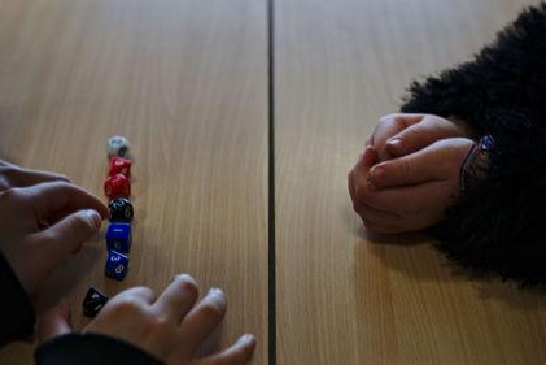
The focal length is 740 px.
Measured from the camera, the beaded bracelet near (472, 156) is 0.590 m away.
